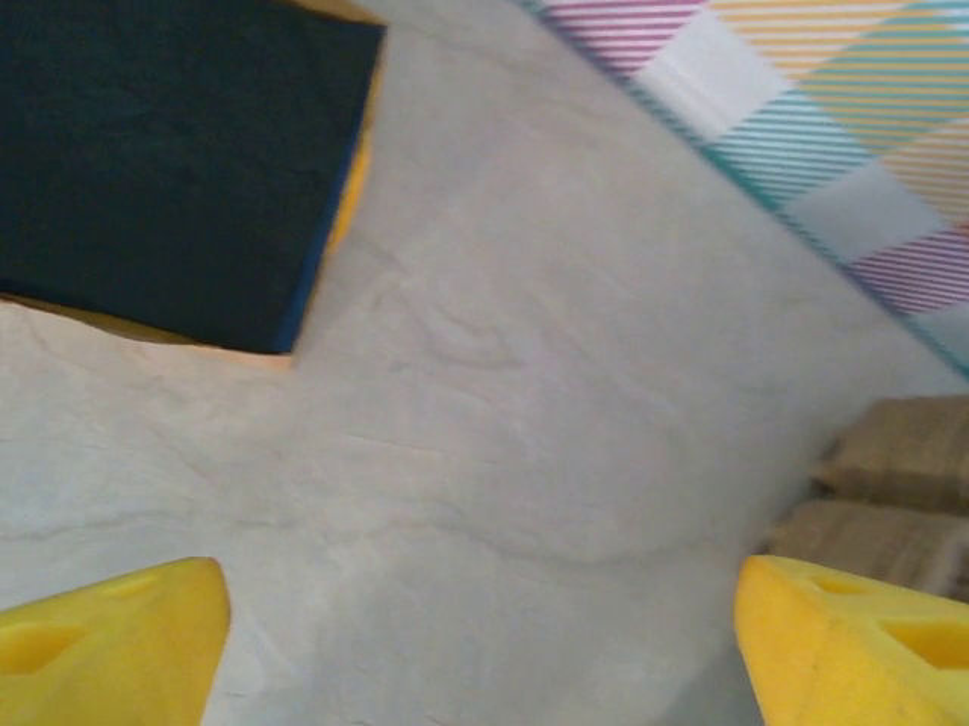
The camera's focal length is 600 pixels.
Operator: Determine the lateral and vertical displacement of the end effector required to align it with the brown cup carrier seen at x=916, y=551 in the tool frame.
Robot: right by 24.4 cm; down by 16.3 cm
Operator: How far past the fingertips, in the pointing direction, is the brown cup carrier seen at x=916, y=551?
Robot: ~17.9 cm
